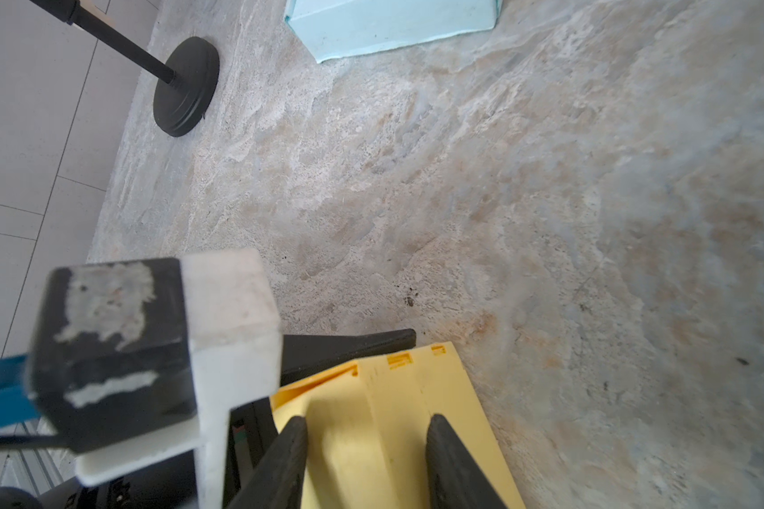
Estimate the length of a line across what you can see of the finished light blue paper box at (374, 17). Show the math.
Physical span ≈ 15.4 cm
Edge pixels: (285, 17), (496, 17)
Apparent span = 496 - 285 = 211 px
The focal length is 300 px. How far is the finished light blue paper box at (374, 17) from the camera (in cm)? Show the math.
Depth = focal length × physical span / apparent span = 300 × 15.4 / 211 = 21.9 cm
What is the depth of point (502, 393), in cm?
15.7
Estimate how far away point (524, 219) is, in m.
0.165
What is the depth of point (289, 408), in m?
0.104
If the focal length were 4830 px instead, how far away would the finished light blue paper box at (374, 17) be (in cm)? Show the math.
Depth = focal length × physical span / apparent span = 4830 × 15.4 / 211 = 352.5 cm
